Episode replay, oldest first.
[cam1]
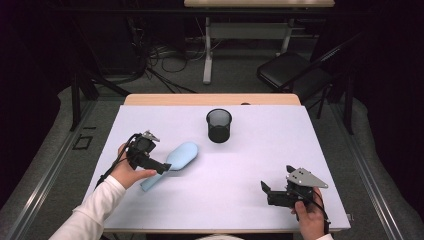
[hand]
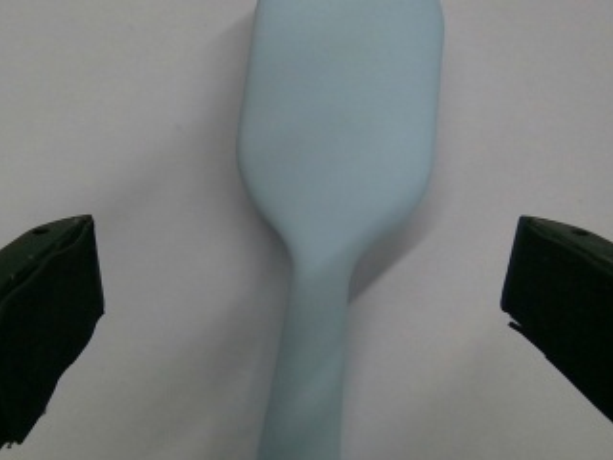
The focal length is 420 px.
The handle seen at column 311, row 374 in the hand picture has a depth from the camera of 13.7 centimetres.
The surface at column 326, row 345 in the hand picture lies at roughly 13.9 centimetres from the camera.
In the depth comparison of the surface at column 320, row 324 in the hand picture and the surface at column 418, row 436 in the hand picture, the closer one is the surface at column 320, row 324 in the hand picture.
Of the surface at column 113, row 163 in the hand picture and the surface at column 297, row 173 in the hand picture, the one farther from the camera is the surface at column 113, row 163 in the hand picture.
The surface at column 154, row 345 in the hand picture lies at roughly 16.0 centimetres from the camera.
